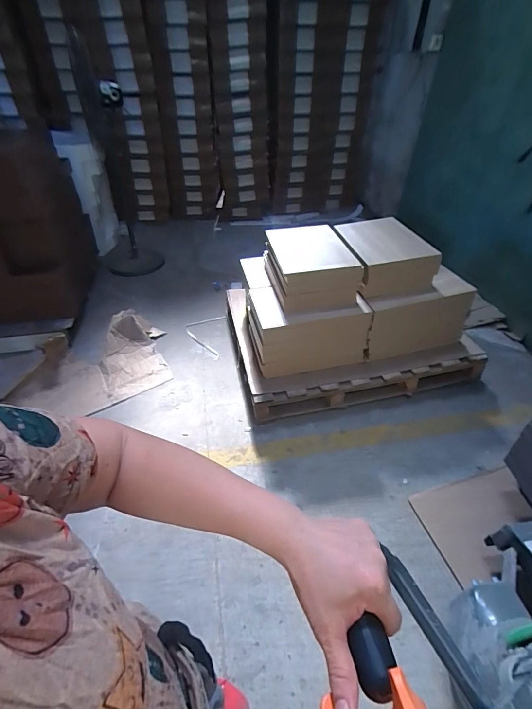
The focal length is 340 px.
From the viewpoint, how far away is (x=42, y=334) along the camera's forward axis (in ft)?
6.669

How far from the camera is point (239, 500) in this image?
322mm

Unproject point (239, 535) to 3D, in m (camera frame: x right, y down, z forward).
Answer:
(-0.025, 0.168, 0.318)

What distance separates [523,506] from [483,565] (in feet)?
1.094

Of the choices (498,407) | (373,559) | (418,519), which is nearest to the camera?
(373,559)

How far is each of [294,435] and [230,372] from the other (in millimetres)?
555

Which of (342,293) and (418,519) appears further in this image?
(342,293)

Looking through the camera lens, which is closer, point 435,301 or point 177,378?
point 435,301

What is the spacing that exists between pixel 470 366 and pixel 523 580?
0.983 metres

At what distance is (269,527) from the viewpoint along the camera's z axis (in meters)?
0.309

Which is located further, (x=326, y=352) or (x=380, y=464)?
(x=326, y=352)

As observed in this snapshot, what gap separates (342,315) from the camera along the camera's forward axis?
1.563 m

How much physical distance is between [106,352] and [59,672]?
209.3cm

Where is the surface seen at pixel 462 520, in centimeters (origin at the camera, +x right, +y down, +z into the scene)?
(73.4, 61.9, 128.3)

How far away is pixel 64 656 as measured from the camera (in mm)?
172

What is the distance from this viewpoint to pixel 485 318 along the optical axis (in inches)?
91.63

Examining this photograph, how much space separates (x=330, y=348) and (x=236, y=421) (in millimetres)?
589

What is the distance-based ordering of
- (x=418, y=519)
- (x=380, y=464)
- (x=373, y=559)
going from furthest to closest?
(x=380, y=464) → (x=418, y=519) → (x=373, y=559)

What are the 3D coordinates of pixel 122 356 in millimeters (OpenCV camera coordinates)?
(-845, 13, 2017)

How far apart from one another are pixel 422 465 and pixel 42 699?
5.114 feet

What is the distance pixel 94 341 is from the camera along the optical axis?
217.9 cm

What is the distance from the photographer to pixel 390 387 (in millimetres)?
1726

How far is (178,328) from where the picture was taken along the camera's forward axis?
2.378m
